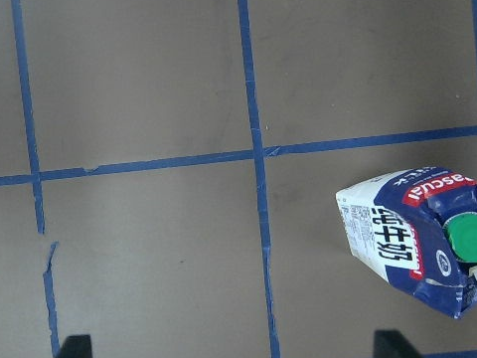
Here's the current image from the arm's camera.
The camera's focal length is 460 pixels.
how far is the green cap at 475,236 away from the gripper tips
In cm, please.
The gap is 21.6 cm.
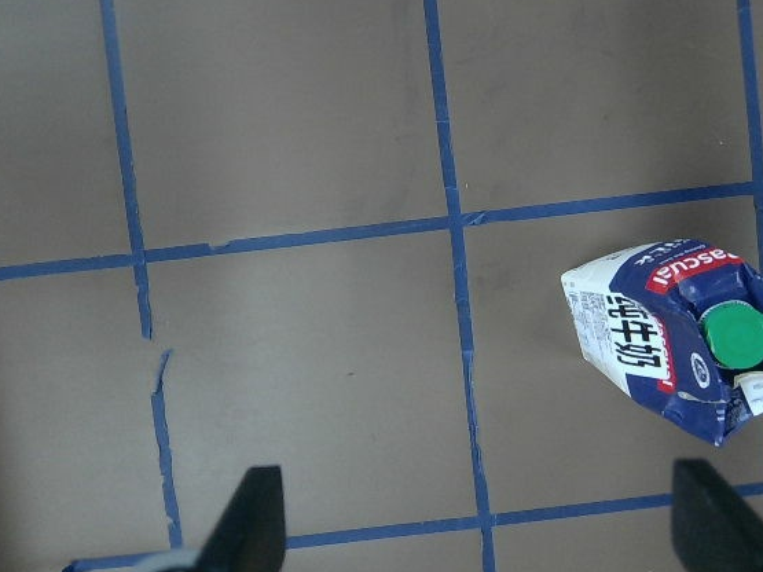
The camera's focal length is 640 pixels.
how far is the green cap at 743,334 away from the gripper tips
In cm, please.
The gap is 19.9 cm.
